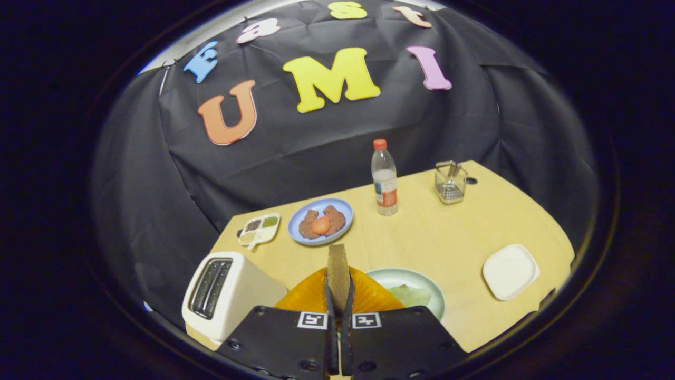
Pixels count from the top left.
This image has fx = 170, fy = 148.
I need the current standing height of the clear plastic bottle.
237 millimetres.
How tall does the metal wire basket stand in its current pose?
159 millimetres.
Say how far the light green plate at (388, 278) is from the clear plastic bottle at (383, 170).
291 millimetres.
